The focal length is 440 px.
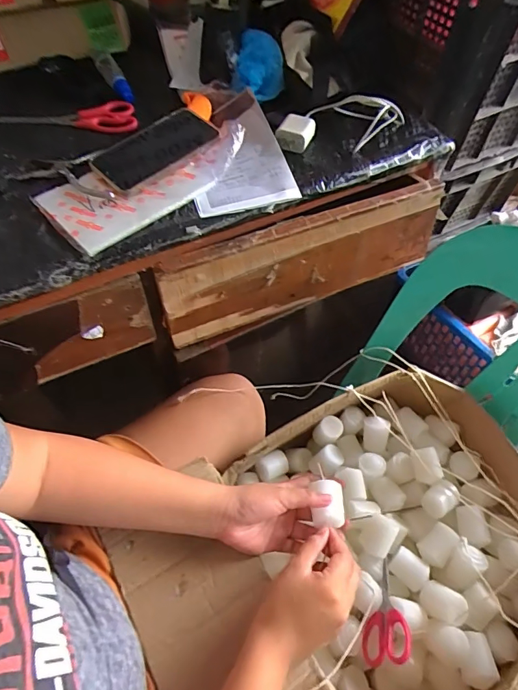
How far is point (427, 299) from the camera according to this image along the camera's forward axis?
633 millimetres

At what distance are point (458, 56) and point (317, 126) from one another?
24.4 centimetres

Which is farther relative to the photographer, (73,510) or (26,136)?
(26,136)

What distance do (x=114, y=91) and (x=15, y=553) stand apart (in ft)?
1.98

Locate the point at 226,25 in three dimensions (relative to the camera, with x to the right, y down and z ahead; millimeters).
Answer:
(-42, -423, 570)

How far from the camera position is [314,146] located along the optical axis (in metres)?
0.60

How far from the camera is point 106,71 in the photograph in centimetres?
64.7

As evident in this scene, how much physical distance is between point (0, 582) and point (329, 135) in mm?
611

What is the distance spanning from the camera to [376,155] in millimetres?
597

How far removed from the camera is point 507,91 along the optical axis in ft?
2.31

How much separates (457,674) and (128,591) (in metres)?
0.37

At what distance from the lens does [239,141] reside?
55.0 cm

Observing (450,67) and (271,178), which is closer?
(271,178)

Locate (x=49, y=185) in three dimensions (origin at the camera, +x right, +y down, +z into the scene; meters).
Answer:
(-0.245, -0.187, 0.514)

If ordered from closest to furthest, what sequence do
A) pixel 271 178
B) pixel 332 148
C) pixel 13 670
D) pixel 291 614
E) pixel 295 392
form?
pixel 13 670 < pixel 291 614 < pixel 271 178 < pixel 332 148 < pixel 295 392

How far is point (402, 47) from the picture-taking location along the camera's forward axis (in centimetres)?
67.3

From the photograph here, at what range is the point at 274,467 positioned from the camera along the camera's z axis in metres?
0.67

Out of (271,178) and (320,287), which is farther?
(320,287)

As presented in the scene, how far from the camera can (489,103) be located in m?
0.70

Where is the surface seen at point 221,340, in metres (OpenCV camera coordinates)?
(-0.054, -0.008, 0.637)

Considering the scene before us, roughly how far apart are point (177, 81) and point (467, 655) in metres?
0.82

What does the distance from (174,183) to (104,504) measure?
0.36 metres

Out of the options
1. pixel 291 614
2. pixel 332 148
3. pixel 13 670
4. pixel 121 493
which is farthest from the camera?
pixel 332 148
